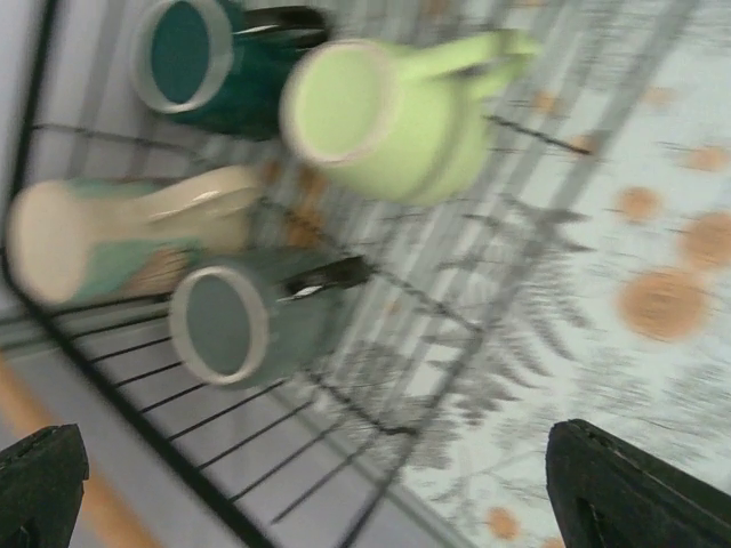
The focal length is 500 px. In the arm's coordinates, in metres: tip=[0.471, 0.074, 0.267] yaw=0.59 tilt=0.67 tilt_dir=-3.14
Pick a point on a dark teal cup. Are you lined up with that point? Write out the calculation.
Dark teal cup: at (218, 51)
Going straight down, the gripper lands at: (540, 297)
Error right in the image: about -0.155 m
Error up in the image: about 0.146 m
Image right, in the arm's axes = (cos(yaw), sin(yaw)) = (cos(0.59), sin(0.59)) = (0.831, 0.556)
Image up, in the arm's axes = (-sin(yaw), cos(yaw)) = (-0.556, 0.831)
Move = error right * image right + error up * image up = -0.155 * (0.831, 0.556) + 0.146 * (-0.556, 0.831) = (-0.210, 0.035) m
Target = tip + move = (0.471, 0.074) + (-0.210, 0.035) = (0.261, 0.109) m
Distance to move = sqrt((-0.210)^2 + 0.035^2) = 0.213 m
Lined up (within 0.02 m)? 0.213 >= 0.02, so no
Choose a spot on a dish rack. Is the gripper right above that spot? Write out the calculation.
Dish rack: at (370, 228)
Going straight down, the gripper lands at: (540, 297)
Error right in the image: about -0.114 m
Error up in the image: about 0.043 m
Image right, in the arm's axes = (cos(yaw), sin(yaw)) = (cos(0.59), sin(0.59)) = (0.831, 0.556)
Image up, in the arm's axes = (-sin(yaw), cos(yaw)) = (-0.556, 0.831)
Move = error right * image right + error up * image up = -0.114 * (0.831, 0.556) + 0.043 * (-0.556, 0.831) = (-0.119, -0.028) m
Target = tip + move = (0.471, 0.074) + (-0.119, -0.028) = (0.352, 0.046) m
Distance to move = sqrt((-0.119)^2 + (-0.028)^2) = 0.122 m
Lined up (within 0.02 m)? 0.122 >= 0.02, so no
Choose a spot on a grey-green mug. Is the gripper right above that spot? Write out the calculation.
Grey-green mug: at (259, 303)
Going straight down, the gripper lands at: (540, 297)
Error right in the image: about -0.127 m
Error up in the image: about 0.002 m
Image right, in the arm's axes = (cos(yaw), sin(yaw)) = (cos(0.59), sin(0.59)) = (0.831, 0.556)
Image up, in the arm's axes = (-sin(yaw), cos(yaw)) = (-0.556, 0.831)
Move = error right * image right + error up * image up = -0.127 * (0.831, 0.556) + 0.002 * (-0.556, 0.831) = (-0.107, -0.069) m
Target = tip + move = (0.471, 0.074) + (-0.107, -0.069) = (0.364, 0.005) m
Distance to move = sqrt((-0.107)^2 + (-0.069)^2) = 0.127 m
Lined up (within 0.02 m)? 0.127 >= 0.02, so no
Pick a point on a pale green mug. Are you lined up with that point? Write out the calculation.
Pale green mug: at (384, 125)
Going straight down, the gripper lands at: (540, 297)
Error right in the image: about -0.045 m
Error up in the image: about 0.088 m
Image right, in the arm's axes = (cos(yaw), sin(yaw)) = (cos(0.59), sin(0.59)) = (0.831, 0.556)
Image up, in the arm's axes = (-sin(yaw), cos(yaw)) = (-0.556, 0.831)
Move = error right * image right + error up * image up = -0.045 * (0.831, 0.556) + 0.088 * (-0.556, 0.831) = (-0.086, 0.048) m
Target = tip + move = (0.471, 0.074) + (-0.086, 0.048) = (0.385, 0.122) m
Distance to move = sqrt((-0.086)^2 + 0.048^2) = 0.098 m
Lined up (within 0.02 m)? 0.098 >= 0.02, so no
